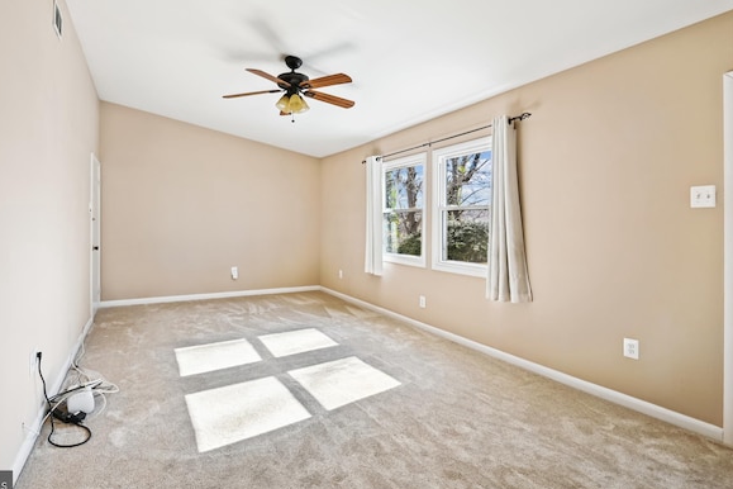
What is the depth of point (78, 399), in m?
2.229
